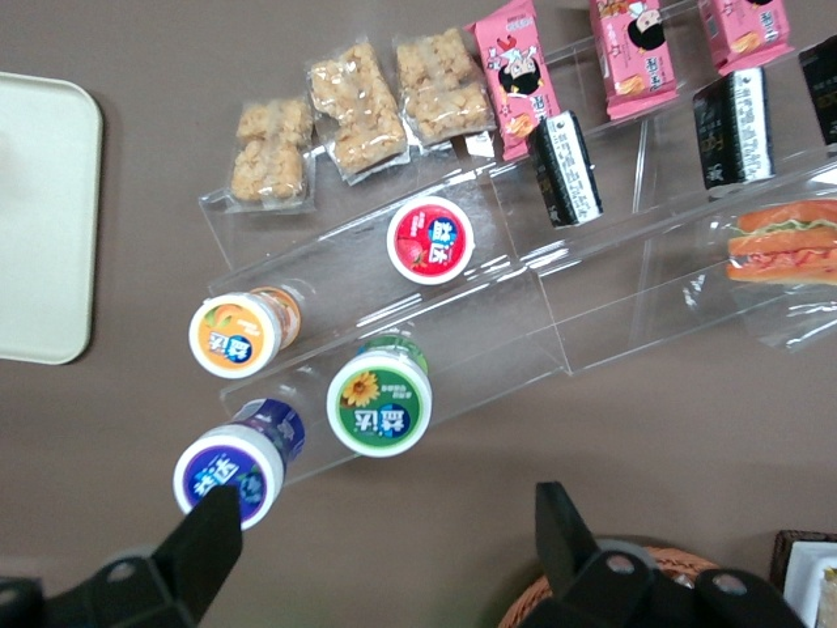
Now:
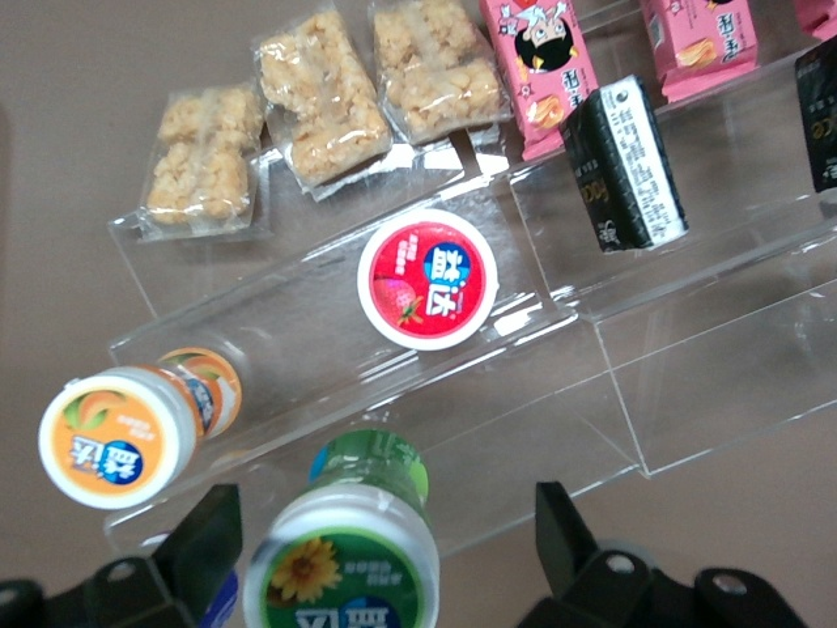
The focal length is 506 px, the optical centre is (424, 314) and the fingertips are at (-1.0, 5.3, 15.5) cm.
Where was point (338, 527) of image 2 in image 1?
[378, 367]
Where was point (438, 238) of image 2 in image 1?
[437, 215]
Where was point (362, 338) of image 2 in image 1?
[385, 283]
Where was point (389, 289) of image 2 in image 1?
[406, 245]
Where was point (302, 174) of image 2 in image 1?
[343, 166]
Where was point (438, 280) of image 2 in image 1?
[437, 241]
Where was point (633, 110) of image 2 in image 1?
[567, 134]
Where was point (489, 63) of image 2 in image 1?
[481, 86]
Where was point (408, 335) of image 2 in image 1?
[417, 274]
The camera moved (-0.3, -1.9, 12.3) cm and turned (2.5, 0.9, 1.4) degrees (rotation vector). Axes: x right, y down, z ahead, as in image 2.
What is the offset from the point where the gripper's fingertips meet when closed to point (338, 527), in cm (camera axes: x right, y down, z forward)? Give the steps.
Same point in image 1: (378, 367)
Lens distortion: small
Corrected for the turn = (378, 367) rotated by (-2.5, -0.9, -1.4) degrees = (371, 391)
Parallax in y = 391 - 527 = -136 px
Pixels from centre = 391 - 314 = 77 px
Depth = (focal length * move down - pixels from centre * move ahead) / parallax = (506 * (-1.9) - 77 * 12.3) / (-136) = (-961.4 - 947.1) / (-136) = -1908.5 / (-136) = 14.0 cm
Right of the camera = (x - centre x) * depth / focal length = (338 - 424) * 14.0 / 506 = -2.4 cm
Down from the camera = (y - centre y) * depth / focal length = (527 - 314) * 14.0 / 506 = 5.9 cm
From the fingertips = (right, down, depth) - fingertips = (-2.4, 5.9, 14.0) - (-1.0, 5.3, 15.5) = (-1.4, 0.6, -1.5) cm
If I closed now, would that point be between the fingertips? yes
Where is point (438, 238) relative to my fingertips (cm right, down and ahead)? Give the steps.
Same point in image 1: (437, 215)
Lens distortion: small, but there's too little parallax to triangulate reliably
Depth: about 19.4 cm
Right of the camera = (x - centre x) * depth / focal length = (438 - 424) * 19.4 / 506 = 0.5 cm
Down from the camera = (y - centre y) * depth / focal length = (238 - 314) * 19.4 / 506 = -2.9 cm
From the fingertips = (right, down, depth) - fingertips = (0.5, -2.9, 19.4) - (-1.0, 5.3, 15.5) = (1.5, -8.2, 3.9) cm
If I closed now, would that point be between the fingertips? no
